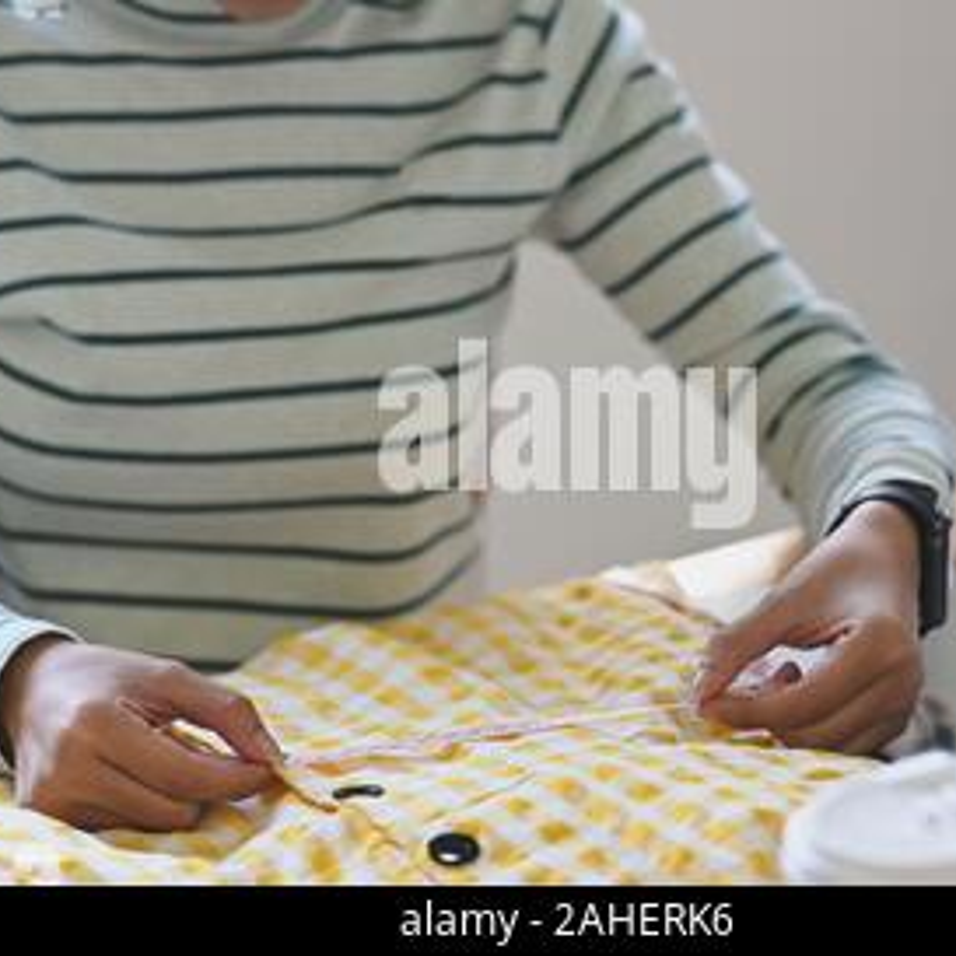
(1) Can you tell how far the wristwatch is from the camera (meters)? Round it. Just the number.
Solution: 1.3
